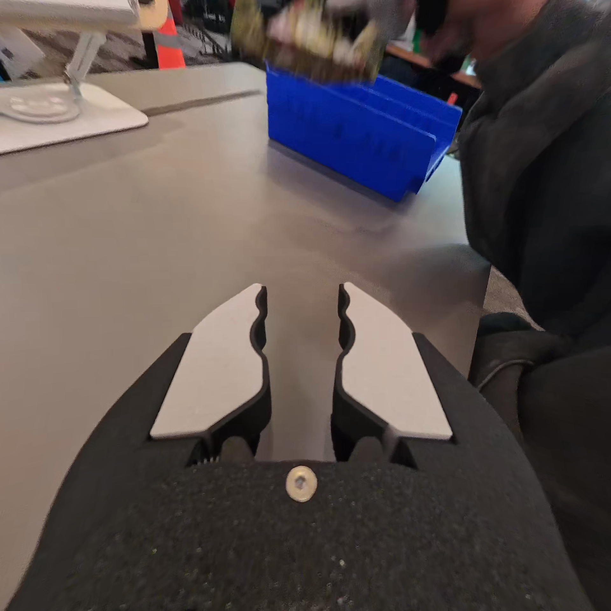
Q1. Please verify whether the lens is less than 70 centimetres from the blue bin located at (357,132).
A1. yes

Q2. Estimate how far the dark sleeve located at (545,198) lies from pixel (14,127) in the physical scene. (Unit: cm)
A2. About 63.0 centimetres apart.

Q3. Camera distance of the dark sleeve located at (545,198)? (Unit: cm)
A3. Its depth is about 25.9 centimetres.

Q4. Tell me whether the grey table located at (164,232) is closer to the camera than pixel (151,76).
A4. yes

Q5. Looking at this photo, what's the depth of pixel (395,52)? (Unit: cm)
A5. 133.5 centimetres.

